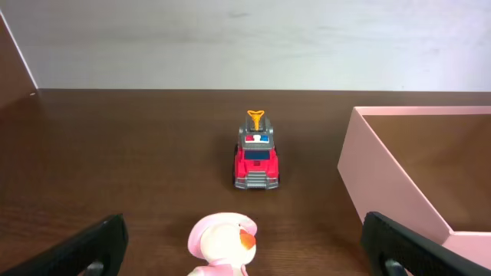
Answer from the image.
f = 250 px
**Question:** find the forward offset of the pink duck toy from the fingertips along the gripper's axis
a: 14 mm
b: 50 mm
c: 27 mm
d: 94 mm
**Answer:** d

**Question:** Tell me the distance from the camera to the red toy fire truck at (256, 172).
a: 161 mm
b: 324 mm
**Answer:** b

**Question:** For the next grasp on the pink duck toy, shift left or shift right?
a: left
b: right
**Answer:** a

